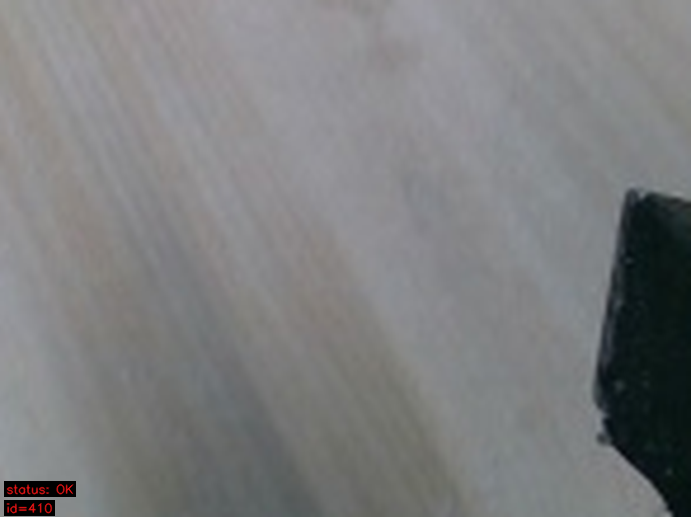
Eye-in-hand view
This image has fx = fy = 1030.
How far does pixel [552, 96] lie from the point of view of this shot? 0.161 m
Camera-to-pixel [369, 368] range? 0.149 m
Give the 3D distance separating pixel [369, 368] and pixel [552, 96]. 0.050 m
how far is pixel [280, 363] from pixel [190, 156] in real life 0.034 m
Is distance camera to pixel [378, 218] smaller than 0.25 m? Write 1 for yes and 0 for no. 1
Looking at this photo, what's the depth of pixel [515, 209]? 0.156 m
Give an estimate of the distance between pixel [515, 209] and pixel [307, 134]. 0.032 m
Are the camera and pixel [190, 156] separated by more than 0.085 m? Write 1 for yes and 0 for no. 1
